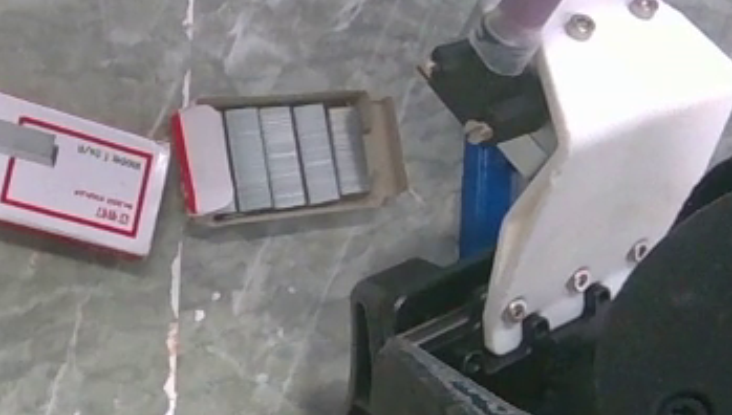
Which one is more in the foreground, the open brown tray at x=290, y=156 or pixel x=68, y=275?
Pixel x=68, y=275 is nearer.

Measure how far pixel x=179, y=7 and pixel x=22, y=407 are from each other.
14.2 cm or so.

How far from pixel x=288, y=183 is the open brown tray at x=290, y=156?
Looks like 1.0 cm.

How far away does pixel x=179, y=7 sit from the point where this was shot?
Pixel x=179, y=7 sits about 30.4 cm away.

